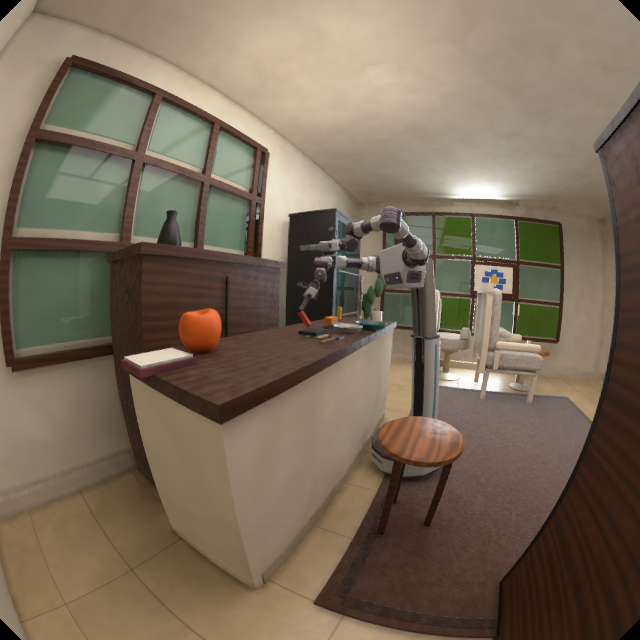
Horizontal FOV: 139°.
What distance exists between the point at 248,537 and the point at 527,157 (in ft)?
13.33

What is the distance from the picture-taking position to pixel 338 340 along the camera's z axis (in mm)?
1346

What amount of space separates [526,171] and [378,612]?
4.39 meters

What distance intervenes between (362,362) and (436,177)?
3.28 m

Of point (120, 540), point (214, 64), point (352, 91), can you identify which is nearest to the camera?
point (120, 540)

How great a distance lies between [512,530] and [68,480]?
2.53m

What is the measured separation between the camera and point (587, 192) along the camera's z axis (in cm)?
213.0

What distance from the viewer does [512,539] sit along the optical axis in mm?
757

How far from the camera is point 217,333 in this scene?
94.8cm

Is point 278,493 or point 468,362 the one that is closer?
point 278,493

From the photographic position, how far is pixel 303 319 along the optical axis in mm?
1452

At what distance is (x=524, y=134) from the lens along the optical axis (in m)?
1.66

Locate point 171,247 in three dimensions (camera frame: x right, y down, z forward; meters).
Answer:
(-0.675, -0.330, 1.039)

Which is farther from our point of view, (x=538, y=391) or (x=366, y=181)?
(x=366, y=181)

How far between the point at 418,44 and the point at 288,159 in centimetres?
198.9

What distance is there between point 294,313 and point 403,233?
1.79 meters

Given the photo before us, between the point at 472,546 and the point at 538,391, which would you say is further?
the point at 538,391

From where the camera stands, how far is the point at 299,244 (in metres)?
2.67

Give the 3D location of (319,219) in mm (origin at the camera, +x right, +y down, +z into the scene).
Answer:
(-5, -1018, 2542)

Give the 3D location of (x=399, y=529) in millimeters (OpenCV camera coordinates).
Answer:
(412, 1086, 1022)

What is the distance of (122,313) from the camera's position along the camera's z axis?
107.2cm

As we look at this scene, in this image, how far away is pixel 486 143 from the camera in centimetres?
207.2

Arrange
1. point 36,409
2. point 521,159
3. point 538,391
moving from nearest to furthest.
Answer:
point 36,409 → point 521,159 → point 538,391
